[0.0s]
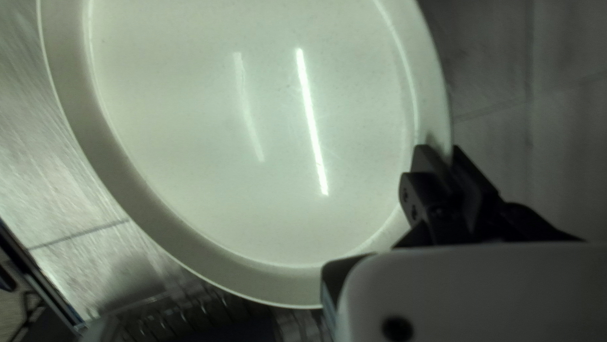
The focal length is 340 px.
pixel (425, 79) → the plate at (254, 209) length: 0.140 m
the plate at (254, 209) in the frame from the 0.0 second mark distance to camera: 0.235 m
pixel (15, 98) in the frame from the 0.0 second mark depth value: 0.324 m
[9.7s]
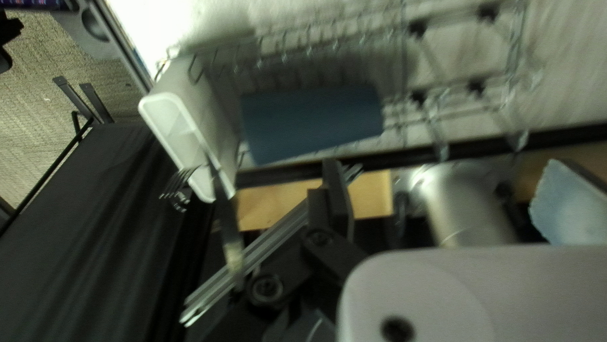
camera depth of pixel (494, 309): 0.069 m
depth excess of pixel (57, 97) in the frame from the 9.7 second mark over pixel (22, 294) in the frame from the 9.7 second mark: 0.578 m
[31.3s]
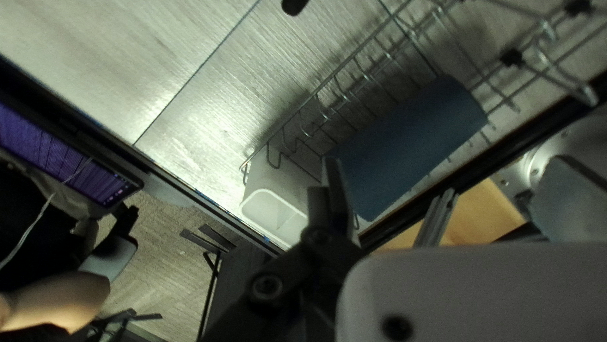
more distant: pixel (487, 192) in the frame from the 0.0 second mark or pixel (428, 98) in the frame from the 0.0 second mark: Pixel (428, 98) in the frame from the 0.0 second mark
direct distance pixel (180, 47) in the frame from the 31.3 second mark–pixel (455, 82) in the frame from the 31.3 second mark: 0.270 m
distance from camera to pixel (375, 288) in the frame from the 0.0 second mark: 0.075 m
